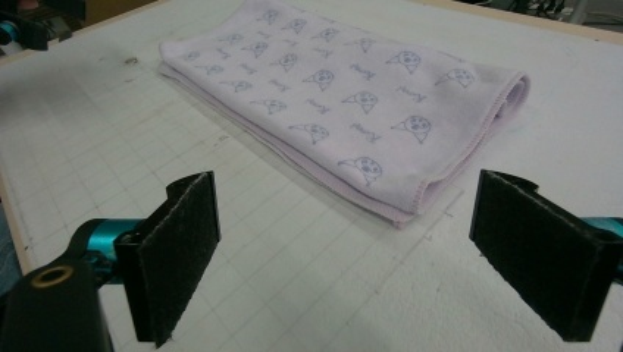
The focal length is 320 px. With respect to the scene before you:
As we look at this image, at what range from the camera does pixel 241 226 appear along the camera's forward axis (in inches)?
8.47

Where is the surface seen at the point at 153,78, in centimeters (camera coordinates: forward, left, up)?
(37.5, 18.6, 11.5)

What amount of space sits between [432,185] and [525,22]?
307mm

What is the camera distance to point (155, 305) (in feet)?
0.216

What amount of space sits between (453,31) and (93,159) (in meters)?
0.406

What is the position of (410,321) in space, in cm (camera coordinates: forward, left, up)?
(16.2, -5.1, -7.5)

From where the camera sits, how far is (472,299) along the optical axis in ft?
0.545

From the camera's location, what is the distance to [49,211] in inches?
9.70

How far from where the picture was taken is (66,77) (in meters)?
0.407

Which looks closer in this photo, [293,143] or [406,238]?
[406,238]

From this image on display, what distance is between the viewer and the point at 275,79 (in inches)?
12.25

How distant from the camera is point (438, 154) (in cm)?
22.4

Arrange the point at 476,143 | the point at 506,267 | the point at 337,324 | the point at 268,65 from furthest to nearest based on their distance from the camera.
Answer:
the point at 268,65
the point at 476,143
the point at 337,324
the point at 506,267

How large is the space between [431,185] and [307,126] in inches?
4.00

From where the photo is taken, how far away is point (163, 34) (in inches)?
18.34

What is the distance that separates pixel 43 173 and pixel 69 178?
3.1 cm

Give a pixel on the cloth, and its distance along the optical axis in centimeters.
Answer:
(346, 94), 28.1 centimeters

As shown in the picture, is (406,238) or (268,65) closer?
(406,238)
